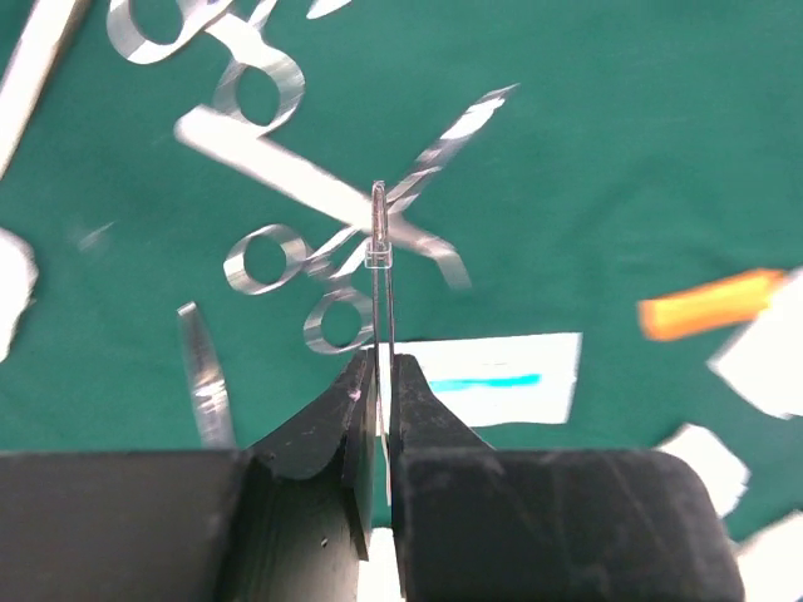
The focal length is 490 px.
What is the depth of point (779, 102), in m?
0.198
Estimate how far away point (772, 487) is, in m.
0.272
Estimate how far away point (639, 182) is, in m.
0.204
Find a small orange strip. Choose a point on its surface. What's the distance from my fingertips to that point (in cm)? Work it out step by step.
Where the fingertips would meet: pixel (385, 361), depth ≈ 14.9 cm
Small orange strip: pixel (734, 300), depth ≈ 22.7 cm
Forward = object depth − fingertip depth = 22.7 − 14.9 = 7.8 cm
Right of the fingertips ≈ 16.0 cm
Down from the fingertips ≈ -2.0 cm
Total distance = √(forward² + right² + down²) = √(7.8² + 16.0² + (-2.0)²) = 17.9 cm
